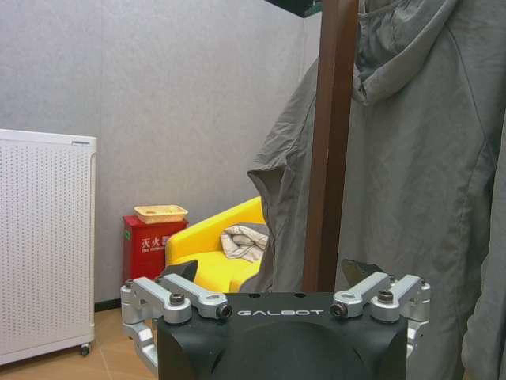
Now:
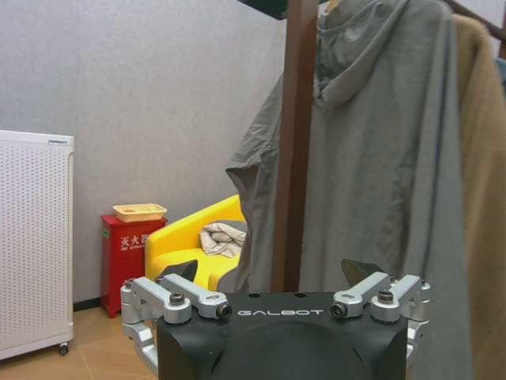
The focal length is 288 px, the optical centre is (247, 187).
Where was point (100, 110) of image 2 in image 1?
[123, 111]
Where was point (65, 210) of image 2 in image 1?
[87, 212]
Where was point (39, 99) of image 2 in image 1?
[63, 100]
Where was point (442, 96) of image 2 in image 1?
out of view
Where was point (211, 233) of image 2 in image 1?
[232, 236]
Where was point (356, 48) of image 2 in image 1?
[409, 30]
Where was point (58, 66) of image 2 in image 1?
[82, 68]
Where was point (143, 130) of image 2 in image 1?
[165, 131]
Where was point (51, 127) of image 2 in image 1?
[75, 128]
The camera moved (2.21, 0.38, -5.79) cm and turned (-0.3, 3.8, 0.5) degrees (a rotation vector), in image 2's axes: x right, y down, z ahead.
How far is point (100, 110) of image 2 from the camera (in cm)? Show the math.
Same point in image 1: (123, 111)
Lens distortion: small
Corrected for the turn = (123, 111) rotated by (0.3, -3.8, -0.5) degrees = (99, 108)
Shift in y = 108 − 110 = -2 px, too small to triangulate
Estimated depth ≈ 166.5 cm
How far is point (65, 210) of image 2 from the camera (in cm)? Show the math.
Same point in image 1: (87, 212)
Lens distortion: small
Corrected for the turn = (87, 212) rotated by (0.3, -3.8, -0.5) degrees = (61, 213)
Shift in x = 61 − 65 = -4 px, too small to triangulate
Estimated depth ≈ 138.1 cm
